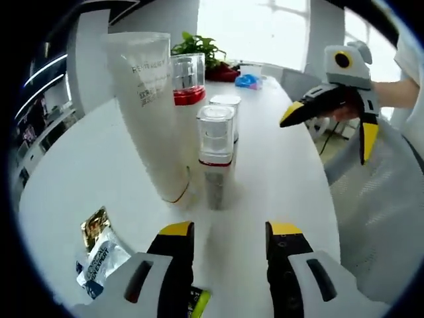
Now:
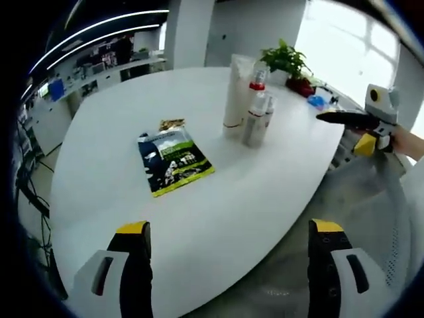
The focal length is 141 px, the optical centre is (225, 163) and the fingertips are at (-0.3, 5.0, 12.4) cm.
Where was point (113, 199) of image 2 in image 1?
out of view
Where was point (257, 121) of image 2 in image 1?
[226, 174]
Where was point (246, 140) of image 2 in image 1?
[216, 204]
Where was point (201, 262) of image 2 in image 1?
out of view
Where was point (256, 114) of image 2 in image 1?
[219, 164]
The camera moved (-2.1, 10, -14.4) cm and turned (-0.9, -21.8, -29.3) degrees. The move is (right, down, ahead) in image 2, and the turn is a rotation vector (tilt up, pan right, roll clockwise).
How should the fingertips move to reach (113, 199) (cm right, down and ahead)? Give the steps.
In image 1: out of view, so can't triangulate
Depth by eye ≈ 17.6 cm
Right of the camera ≈ -19.0 cm
Down from the camera ≈ 6.1 cm
From the fingertips = (right, down, depth) − fingertips = (-19.0, 6.1, 17.6) − (-0.3, 5.0, 12.4) = (-18.7, 1.1, 5.2) cm
Is that point where the fingertips would close? no
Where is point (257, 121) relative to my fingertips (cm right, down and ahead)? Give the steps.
In image 1: (226, 174)
Lens distortion: small
Without the rotation = (226, 174) rotated by (0.9, 21.8, 29.3) degrees = (274, 186)
Shift in y = 186 − 121 = 65 px
Pixels from centre = 186 − 163 = 23 px
Depth = (focal length × move down − pixels from centre × move ahead) ÷ shift = (141 × 10 − 23 × (-14.4)) ÷ 65 = (1410 − (-331.2)) ÷ 65 = 1741.2 ÷ 65 = 26.8 cm
Right of the camera ≈ 6.4 cm
Down from the camera ≈ -8.3 cm
From the fingertips = (right, down, depth) − fingertips = (6.4, -8.3, 26.8) − (-0.3, 5.0, 12.4) = (6.7, -13.3, 14.4) cm
Is that point where the fingertips would close? no
